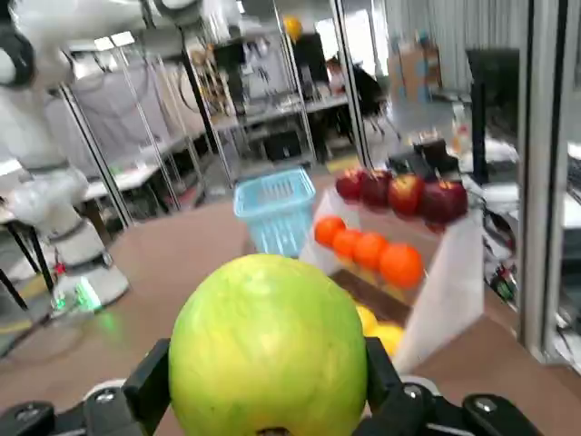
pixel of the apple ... column 269, row 347
